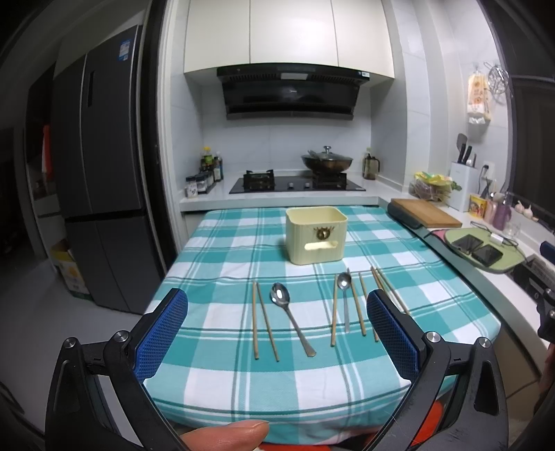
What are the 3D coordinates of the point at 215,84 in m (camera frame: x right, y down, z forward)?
(-0.424, -1.035, 1.223)

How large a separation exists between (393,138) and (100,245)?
6.449 feet

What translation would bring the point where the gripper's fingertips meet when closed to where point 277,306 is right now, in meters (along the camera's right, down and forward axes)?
(0.005, 0.131, 0.314)

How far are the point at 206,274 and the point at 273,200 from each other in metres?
0.55

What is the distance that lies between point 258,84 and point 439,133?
44.00 inches

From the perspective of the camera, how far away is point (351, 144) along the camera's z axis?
1.45 meters

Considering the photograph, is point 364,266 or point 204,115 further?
point 204,115

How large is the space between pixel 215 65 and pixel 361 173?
4.211 feet

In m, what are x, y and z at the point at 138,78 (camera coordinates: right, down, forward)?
(-0.641, -0.708, 0.656)

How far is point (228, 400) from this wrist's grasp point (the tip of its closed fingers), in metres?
0.26

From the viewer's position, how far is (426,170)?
104.6cm

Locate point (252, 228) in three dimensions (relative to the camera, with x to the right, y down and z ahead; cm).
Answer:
(-9.0, -0.6, 82.3)

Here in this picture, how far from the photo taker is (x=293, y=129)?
4.605 feet

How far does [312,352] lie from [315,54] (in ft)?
4.32

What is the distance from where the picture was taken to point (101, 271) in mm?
1089

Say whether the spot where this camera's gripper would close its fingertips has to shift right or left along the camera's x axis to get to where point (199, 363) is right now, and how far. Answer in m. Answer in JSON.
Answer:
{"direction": "left", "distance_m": 0.132}

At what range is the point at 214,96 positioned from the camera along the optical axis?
127.4cm

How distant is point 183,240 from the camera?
103.5cm

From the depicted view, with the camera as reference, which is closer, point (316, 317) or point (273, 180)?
point (316, 317)

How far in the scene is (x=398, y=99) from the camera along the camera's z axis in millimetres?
955

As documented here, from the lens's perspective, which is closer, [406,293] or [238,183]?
[406,293]

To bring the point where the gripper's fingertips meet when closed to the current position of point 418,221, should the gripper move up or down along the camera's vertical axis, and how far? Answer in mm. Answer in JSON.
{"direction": "up", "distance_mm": 65}

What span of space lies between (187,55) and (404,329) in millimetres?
1402

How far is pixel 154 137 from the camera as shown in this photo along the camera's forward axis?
30.90 inches

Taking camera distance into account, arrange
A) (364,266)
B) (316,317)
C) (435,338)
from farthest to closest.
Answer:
(364,266) > (316,317) > (435,338)

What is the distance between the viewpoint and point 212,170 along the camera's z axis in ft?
4.32

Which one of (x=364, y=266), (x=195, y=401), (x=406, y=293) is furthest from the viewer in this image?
(x=364, y=266)
